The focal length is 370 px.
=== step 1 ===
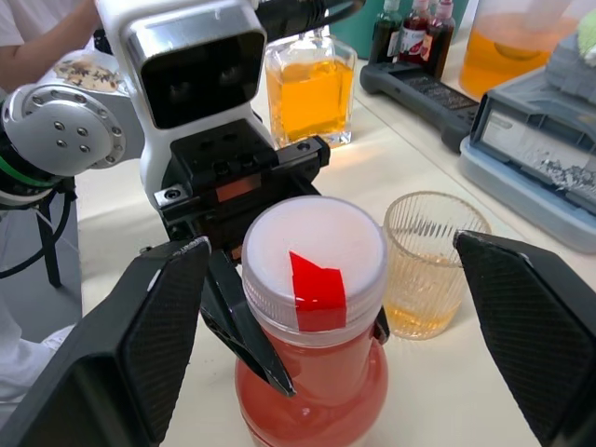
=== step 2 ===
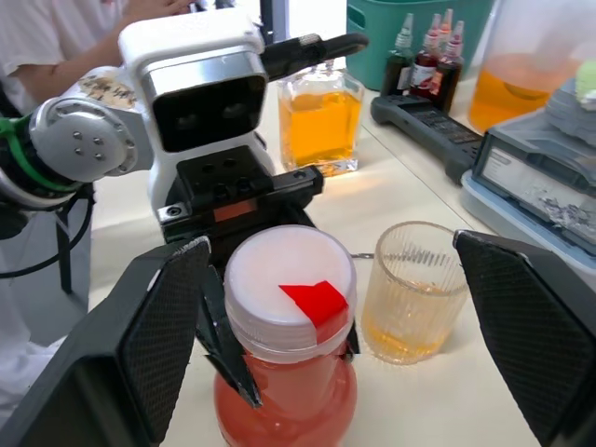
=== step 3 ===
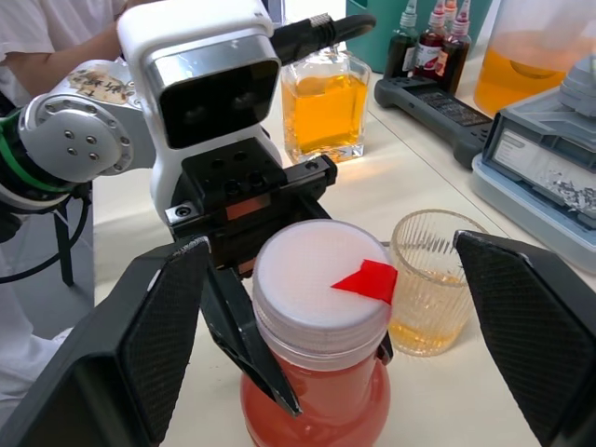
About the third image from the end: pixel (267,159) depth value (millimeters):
143
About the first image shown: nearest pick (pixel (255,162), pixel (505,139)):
pixel (255,162)
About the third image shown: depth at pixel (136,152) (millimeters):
208
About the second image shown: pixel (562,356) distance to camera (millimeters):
62
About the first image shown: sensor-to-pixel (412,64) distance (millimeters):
546
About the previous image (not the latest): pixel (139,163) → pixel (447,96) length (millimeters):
493
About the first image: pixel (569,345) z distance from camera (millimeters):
62
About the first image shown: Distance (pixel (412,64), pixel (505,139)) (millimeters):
235
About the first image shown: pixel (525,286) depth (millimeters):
72
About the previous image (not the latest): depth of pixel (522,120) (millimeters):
393
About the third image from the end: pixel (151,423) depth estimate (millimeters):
66
